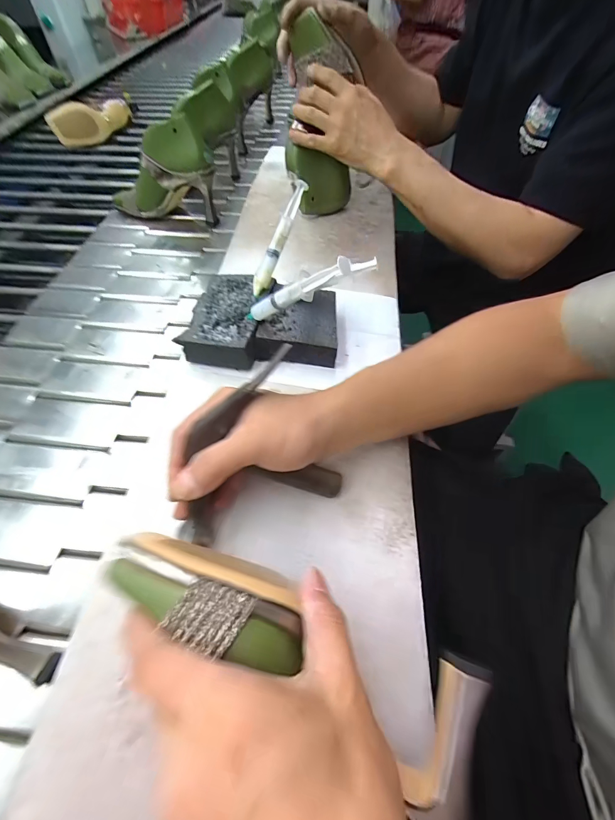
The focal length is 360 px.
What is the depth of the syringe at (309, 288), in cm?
33.8
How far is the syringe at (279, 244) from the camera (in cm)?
41.9
